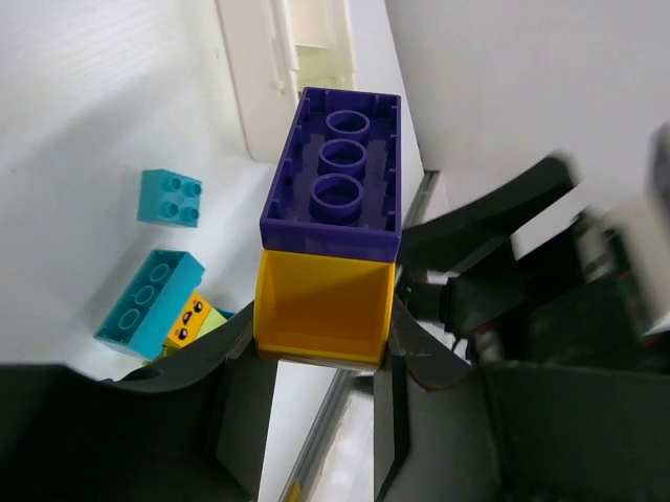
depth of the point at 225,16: 30cm.
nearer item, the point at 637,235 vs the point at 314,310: The point at 314,310.
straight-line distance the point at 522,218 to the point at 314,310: 15cm.
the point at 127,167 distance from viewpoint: 24cm.
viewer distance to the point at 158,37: 26cm.
